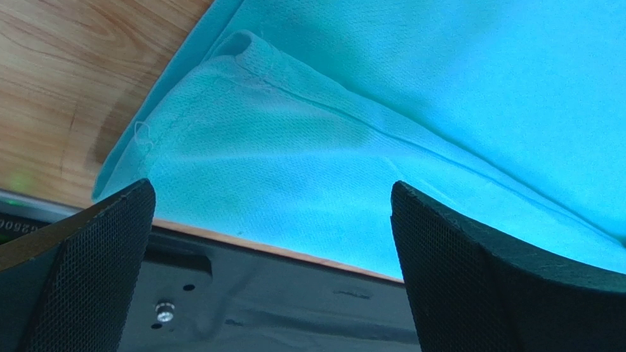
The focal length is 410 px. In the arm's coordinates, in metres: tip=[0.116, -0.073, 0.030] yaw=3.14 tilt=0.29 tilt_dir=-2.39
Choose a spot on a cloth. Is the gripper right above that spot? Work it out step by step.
Cloth: pixel (478, 14)
Going straight down, the gripper lands at: (257, 136)
Offset right in the picture ≈ 0.087 m
Offset up in the picture ≈ 0.046 m
Picture right, in the arm's axes = (cos(yaw), sin(yaw)) = (cos(3.14), sin(3.14)) = (-1.000, 0.002)
Picture up, in the arm's axes = (-sin(yaw), cos(yaw)) = (-0.002, -1.000)
Move = offset right × picture right + offset up × picture up = 0.087 × (-1.000, 0.002) + 0.046 × (-0.002, -1.000) = (-0.087, -0.046) m
Goal = tip + move = (0.116, -0.073) + (-0.087, -0.046) = (0.029, -0.119) m
Length of the move = √((-0.087)² + (-0.046)²) = 0.098 m
Lined up (within 0.02 m)? 0.098 ≥ 0.02, so no
